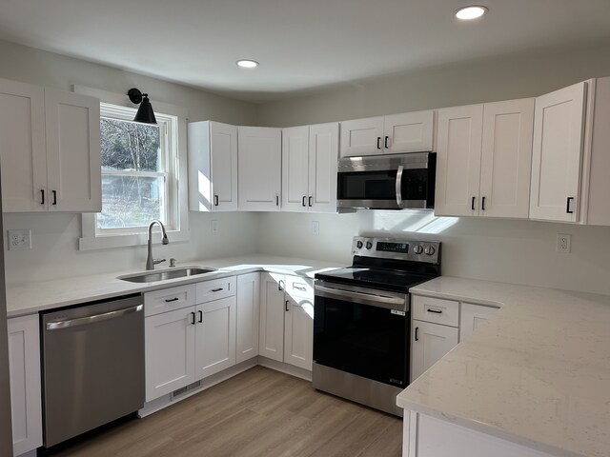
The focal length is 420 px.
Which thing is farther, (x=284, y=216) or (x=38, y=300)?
(x=284, y=216)

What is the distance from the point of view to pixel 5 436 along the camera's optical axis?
194cm

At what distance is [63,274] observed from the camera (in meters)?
2.86

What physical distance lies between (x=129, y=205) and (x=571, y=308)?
3.08m

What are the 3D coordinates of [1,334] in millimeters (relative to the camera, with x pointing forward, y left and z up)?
(1863, 1351, -473)

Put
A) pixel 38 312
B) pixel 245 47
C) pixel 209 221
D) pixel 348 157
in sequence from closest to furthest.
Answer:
pixel 38 312 → pixel 245 47 → pixel 348 157 → pixel 209 221

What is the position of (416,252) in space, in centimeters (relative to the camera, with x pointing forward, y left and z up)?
(320, -86, -19)

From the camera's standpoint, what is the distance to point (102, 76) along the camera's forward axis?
3.03 meters

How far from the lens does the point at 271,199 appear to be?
3.72 meters

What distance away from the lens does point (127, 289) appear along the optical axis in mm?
2572

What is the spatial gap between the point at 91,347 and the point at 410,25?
8.28 feet

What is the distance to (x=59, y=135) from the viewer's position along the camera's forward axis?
2471 mm

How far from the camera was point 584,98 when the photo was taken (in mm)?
2129

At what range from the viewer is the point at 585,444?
98cm

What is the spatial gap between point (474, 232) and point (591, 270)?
2.43 ft

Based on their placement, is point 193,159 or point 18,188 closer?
point 18,188

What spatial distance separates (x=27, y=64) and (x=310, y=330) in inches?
104

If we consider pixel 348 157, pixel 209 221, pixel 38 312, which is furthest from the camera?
pixel 209 221

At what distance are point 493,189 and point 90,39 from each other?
264cm

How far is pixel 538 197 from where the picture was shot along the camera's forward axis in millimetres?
2457

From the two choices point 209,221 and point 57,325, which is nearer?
point 57,325

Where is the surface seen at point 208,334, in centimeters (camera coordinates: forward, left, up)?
(315, 73, -80)

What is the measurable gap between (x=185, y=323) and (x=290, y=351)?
912 mm
